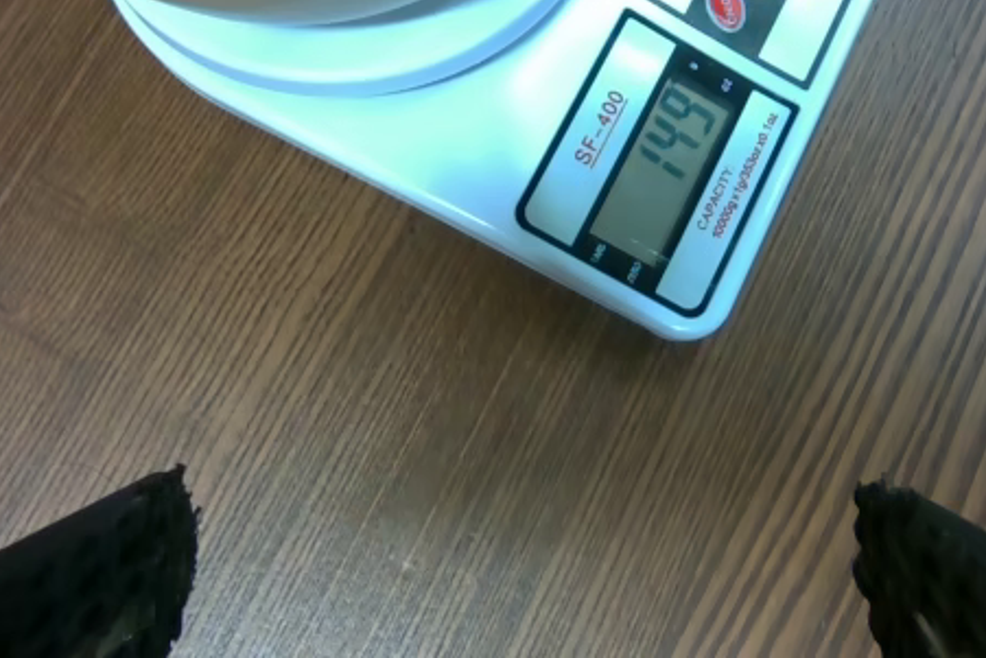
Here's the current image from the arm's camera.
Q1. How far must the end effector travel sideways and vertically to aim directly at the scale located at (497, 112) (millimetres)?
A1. Correction is 11mm left and 27mm up.

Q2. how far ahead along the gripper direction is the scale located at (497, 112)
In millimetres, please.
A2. It's 112mm.

